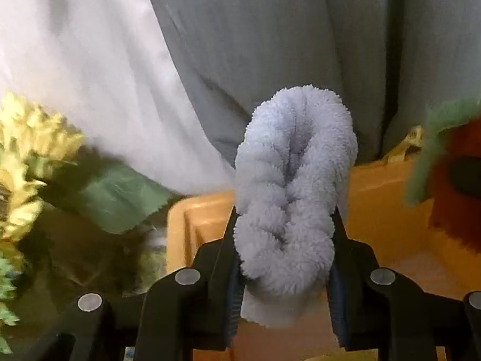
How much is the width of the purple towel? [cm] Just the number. 3.0
